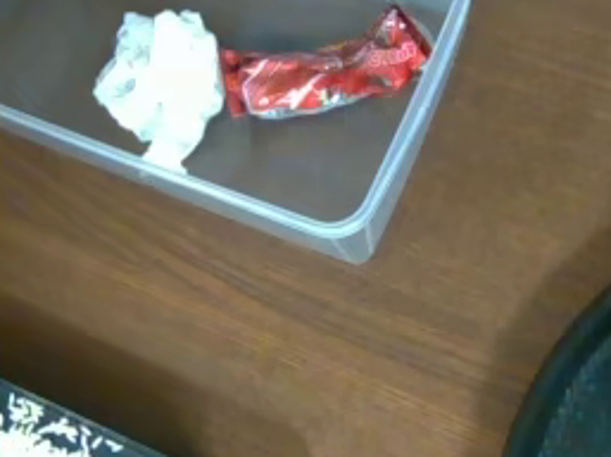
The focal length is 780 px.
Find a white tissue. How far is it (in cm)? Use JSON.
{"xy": [158, 91], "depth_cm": 43.2}
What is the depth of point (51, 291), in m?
0.436
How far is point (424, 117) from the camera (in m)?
0.363
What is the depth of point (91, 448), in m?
0.396
